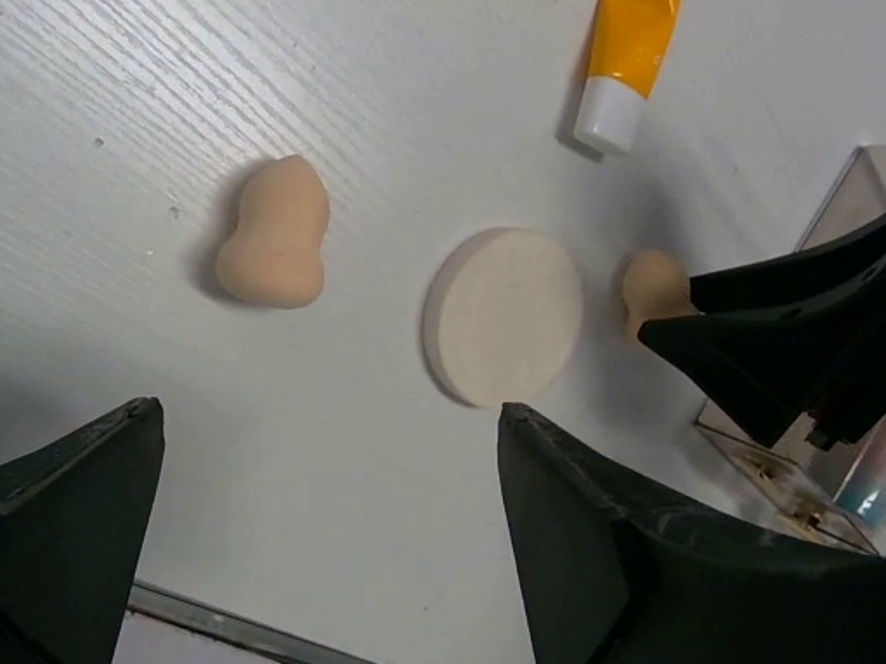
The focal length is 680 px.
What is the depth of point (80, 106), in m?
0.227
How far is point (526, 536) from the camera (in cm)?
12.4
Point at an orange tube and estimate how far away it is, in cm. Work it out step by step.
Pixel: (638, 4)
Edges: (596, 23), (667, 39)
Size in pixels = sqrt((667 - 596)**2 + (39 - 23)**2) = 73 px
True size ~ 3.3 cm
Distance from the camera = focal length * true size / size in pixels = 680 * 3.3 / 73 = 30.7 cm
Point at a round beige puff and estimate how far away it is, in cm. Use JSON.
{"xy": [505, 302], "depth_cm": 31.9}
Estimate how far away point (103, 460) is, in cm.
11.5
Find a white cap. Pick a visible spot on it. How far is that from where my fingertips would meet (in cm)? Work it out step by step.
Where the fingertips would meet: at (326, 416), depth ~ 14.9 cm
White cap: at (609, 117), depth ~ 31.3 cm
Ahead = object depth - fingertip depth = 31.3 - 14.9 = 16.4 cm
Right of the fingertips ~ 12.5 cm
Down from the fingertips ~ -12.0 cm
Total distance = sqrt(ahead**2 + right**2 + down**2) = sqrt(16.4**2 + 12.5**2 + (-12.0)**2) = 23.9 cm
